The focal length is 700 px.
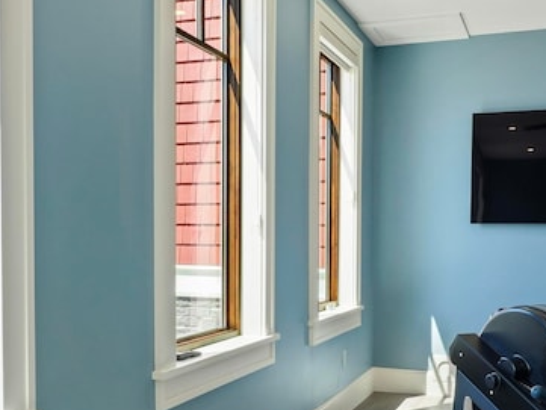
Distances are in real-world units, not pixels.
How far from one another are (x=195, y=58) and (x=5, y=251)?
155 cm

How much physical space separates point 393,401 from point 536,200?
180cm

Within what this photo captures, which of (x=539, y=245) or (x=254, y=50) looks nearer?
(x=254, y=50)

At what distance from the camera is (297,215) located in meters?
3.85

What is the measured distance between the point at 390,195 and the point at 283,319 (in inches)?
84.7

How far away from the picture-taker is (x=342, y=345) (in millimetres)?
4685

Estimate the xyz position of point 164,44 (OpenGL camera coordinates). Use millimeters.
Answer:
(-382, 561, -2539)

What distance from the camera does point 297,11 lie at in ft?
12.8

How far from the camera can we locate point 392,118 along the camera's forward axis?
552cm

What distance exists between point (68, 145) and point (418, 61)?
3913mm

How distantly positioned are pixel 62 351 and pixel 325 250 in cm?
304

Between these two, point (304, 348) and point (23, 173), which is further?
point (304, 348)

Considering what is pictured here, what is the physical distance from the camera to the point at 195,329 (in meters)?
3.07

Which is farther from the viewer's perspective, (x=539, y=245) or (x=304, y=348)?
(x=539, y=245)

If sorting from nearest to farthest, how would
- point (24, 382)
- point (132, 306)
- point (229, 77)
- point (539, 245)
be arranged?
point (24, 382) < point (132, 306) < point (229, 77) < point (539, 245)

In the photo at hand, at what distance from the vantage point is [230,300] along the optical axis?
3362 millimetres

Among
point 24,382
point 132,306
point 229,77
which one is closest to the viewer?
point 24,382

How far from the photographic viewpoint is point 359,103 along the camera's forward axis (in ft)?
16.7

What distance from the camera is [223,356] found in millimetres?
2877

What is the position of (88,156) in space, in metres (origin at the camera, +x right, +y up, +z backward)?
(-0.56, 0.14, -2.15)

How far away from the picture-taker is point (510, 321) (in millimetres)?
2030

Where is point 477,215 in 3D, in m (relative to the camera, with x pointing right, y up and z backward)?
(1.52, -0.08, -5.22)

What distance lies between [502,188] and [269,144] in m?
2.44
